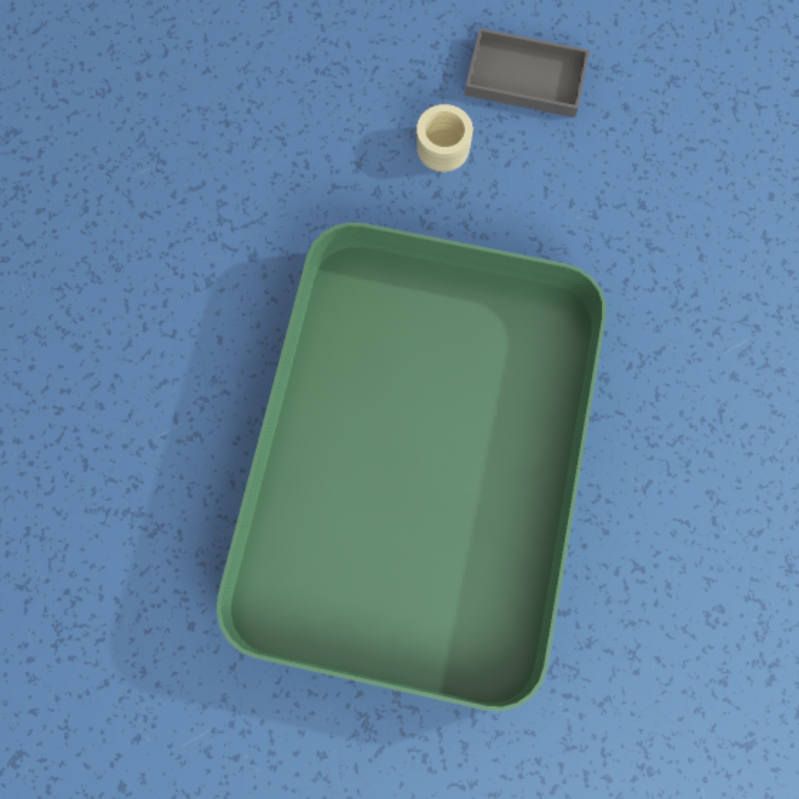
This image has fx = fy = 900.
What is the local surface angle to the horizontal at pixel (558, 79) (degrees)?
0

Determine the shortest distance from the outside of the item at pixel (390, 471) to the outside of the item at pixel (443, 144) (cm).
6

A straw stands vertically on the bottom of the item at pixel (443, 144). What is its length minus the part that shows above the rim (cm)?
2

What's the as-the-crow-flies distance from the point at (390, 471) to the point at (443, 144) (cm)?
20

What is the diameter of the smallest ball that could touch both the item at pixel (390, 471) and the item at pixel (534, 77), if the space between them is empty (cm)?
11

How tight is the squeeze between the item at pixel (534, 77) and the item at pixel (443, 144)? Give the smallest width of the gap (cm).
2

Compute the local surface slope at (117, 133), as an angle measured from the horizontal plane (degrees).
0

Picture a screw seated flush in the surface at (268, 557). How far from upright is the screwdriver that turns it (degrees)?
0

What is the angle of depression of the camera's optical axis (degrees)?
75

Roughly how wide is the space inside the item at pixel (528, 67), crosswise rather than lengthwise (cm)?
4

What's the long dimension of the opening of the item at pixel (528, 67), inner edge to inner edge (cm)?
7

